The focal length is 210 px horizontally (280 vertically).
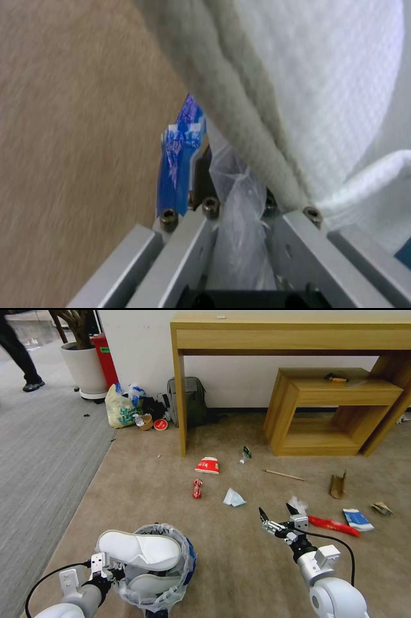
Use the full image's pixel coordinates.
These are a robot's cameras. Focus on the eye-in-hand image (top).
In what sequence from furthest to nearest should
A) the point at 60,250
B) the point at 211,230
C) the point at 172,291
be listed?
the point at 60,250
the point at 211,230
the point at 172,291

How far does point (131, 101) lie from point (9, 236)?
226 mm

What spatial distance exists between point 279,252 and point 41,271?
33.2 centimetres

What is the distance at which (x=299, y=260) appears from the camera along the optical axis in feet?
0.256

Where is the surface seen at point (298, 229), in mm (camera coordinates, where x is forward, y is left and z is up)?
(81, -37, -22)

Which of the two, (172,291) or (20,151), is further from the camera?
(20,151)

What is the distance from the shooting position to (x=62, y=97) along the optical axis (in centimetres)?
34.1

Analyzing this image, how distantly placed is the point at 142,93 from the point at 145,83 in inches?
0.67

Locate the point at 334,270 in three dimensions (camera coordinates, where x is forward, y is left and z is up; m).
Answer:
(0.064, -0.041, -0.027)

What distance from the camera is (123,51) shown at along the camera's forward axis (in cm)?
38.9

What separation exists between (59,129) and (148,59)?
0.179 meters

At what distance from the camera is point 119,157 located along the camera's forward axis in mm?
341

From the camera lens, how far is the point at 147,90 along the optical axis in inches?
15.03

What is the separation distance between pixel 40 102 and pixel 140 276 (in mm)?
369

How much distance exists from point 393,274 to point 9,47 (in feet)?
1.640

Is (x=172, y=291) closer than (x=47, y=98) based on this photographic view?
Yes

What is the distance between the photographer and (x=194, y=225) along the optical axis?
0.278 feet

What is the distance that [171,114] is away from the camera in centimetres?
38.2

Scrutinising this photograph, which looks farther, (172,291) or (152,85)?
(152,85)

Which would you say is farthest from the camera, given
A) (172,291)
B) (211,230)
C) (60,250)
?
(60,250)

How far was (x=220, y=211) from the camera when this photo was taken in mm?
101

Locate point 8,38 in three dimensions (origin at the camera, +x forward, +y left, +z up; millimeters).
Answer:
(343, 329, 147)

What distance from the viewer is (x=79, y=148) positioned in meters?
0.329
